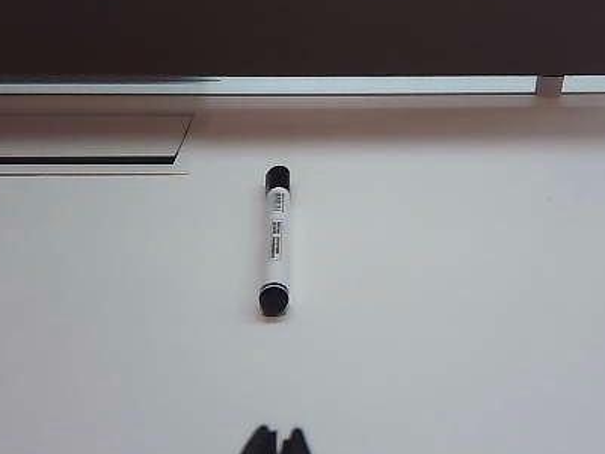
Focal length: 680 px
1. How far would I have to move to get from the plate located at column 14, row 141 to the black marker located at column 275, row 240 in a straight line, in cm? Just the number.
27.1
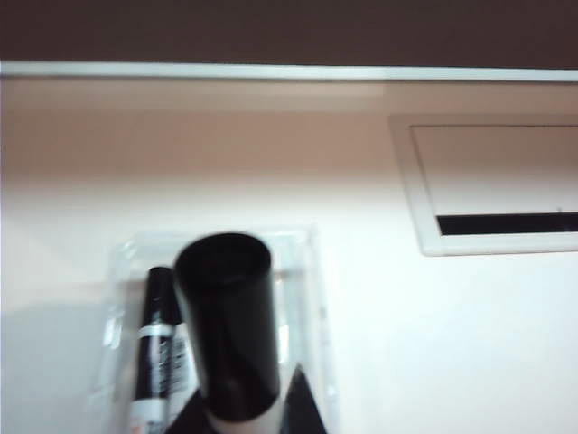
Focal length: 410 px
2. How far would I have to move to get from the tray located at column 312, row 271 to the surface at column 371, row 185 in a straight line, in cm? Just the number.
7.7
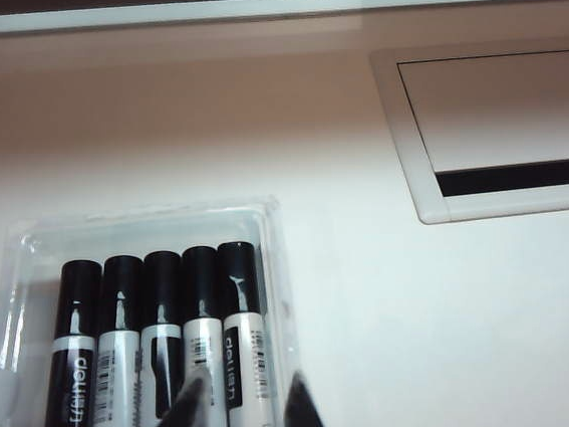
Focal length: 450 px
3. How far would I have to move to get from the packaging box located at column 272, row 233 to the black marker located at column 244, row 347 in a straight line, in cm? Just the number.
5.3
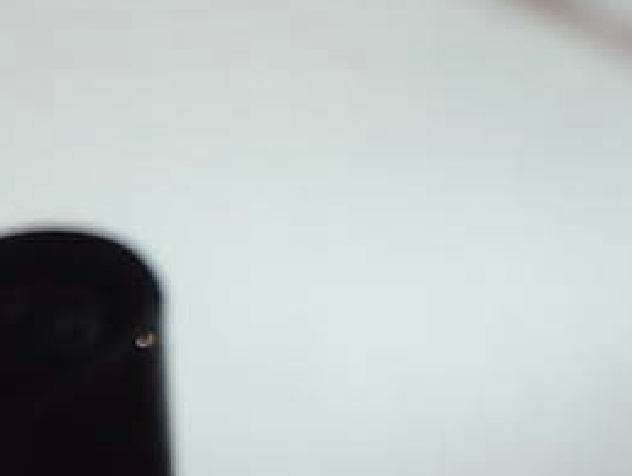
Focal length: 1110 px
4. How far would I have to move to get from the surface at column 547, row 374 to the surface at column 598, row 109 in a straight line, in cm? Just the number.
30.9
